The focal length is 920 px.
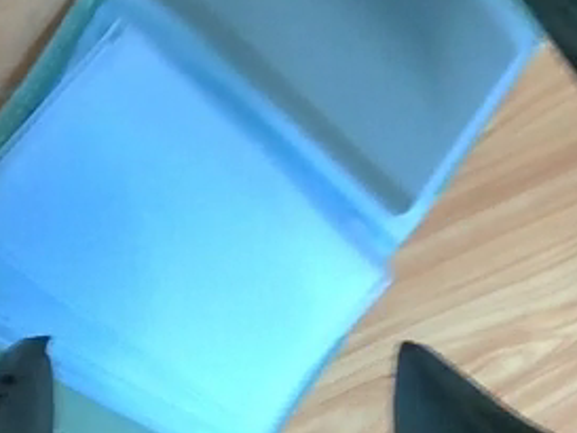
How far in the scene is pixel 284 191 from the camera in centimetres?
21.3

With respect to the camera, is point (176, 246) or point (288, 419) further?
point (288, 419)

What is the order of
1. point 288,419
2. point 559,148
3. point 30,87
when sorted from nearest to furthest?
point 30,87 < point 288,419 < point 559,148

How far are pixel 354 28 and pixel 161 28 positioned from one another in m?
0.05

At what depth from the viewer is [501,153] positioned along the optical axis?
0.25 meters

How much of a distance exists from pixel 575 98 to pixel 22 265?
16.1 centimetres

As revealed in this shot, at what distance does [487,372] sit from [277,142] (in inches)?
4.14

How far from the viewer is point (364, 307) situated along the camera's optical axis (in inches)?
8.94

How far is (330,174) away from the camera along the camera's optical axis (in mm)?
219

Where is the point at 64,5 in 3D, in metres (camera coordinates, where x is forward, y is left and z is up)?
(0.188, 0.047, 0.044)

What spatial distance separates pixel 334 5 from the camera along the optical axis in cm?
21.1

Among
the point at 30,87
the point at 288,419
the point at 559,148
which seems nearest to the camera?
the point at 30,87

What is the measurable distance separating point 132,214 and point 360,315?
0.08 meters

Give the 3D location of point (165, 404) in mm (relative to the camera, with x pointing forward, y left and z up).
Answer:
(210, 29, -44)

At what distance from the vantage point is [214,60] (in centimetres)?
19.9

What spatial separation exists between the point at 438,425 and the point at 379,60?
11.8cm

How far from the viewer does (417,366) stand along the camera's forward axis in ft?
0.45

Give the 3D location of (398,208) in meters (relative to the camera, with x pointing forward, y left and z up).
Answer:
(0.230, -0.027, 0.002)

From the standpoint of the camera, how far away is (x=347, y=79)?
21.6 centimetres

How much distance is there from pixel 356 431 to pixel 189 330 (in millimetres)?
68

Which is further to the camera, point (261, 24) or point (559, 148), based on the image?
point (559, 148)

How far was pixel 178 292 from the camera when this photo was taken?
0.674ft
